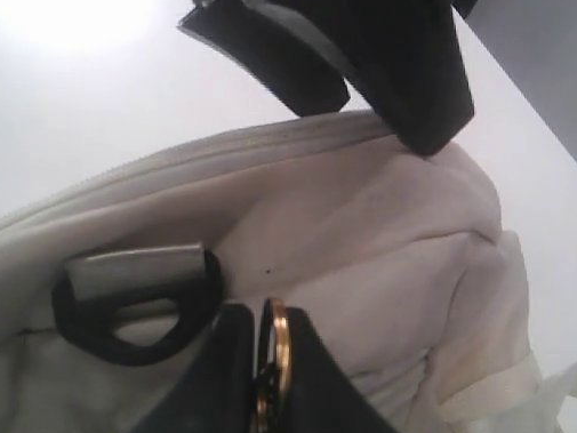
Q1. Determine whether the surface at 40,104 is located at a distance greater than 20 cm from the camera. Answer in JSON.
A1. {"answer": true}

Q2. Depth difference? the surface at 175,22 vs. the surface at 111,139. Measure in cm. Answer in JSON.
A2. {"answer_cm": 7.7}

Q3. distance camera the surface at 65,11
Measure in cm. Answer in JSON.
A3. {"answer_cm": 41.8}

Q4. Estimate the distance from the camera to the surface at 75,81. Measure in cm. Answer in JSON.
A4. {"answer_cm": 38.4}

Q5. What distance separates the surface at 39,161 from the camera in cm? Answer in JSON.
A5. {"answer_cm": 34.2}

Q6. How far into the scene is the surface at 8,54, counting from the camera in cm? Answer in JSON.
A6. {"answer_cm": 38.1}

